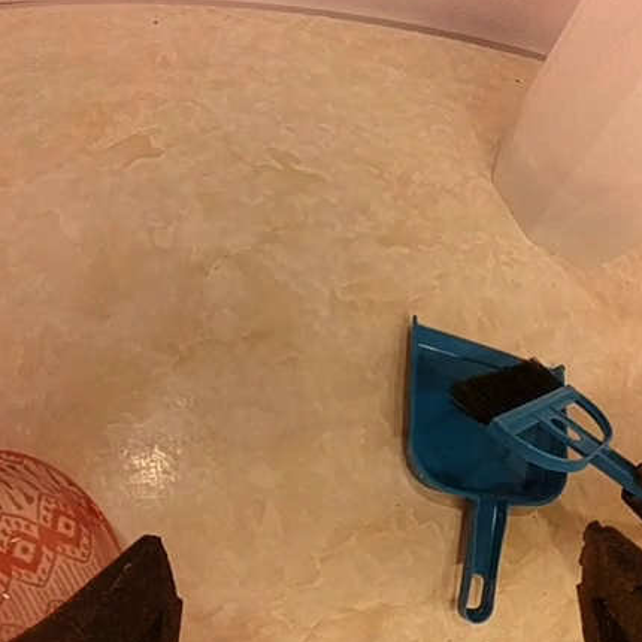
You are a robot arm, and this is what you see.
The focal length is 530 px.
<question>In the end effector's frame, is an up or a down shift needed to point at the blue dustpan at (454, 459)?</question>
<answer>down</answer>
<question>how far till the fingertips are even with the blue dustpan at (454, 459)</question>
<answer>18.3cm</answer>
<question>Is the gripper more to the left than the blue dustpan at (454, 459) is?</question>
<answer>yes</answer>
